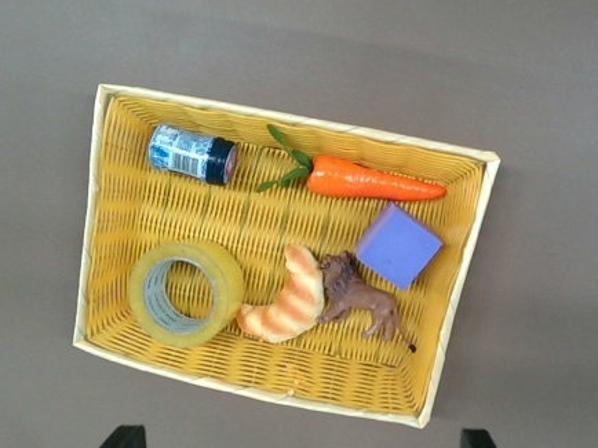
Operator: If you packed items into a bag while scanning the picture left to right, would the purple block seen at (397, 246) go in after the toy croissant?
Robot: Yes.
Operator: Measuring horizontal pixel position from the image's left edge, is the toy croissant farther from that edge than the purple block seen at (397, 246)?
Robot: No.
